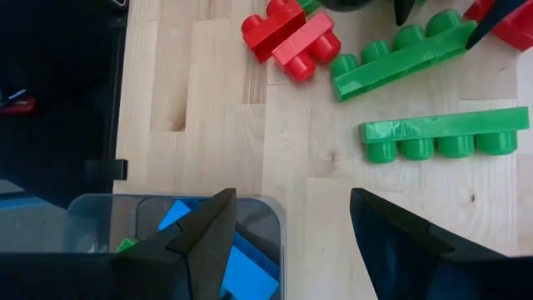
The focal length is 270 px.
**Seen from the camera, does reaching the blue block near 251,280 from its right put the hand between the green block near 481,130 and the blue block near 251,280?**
Yes.

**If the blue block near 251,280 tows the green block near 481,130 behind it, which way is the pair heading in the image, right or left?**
Left.

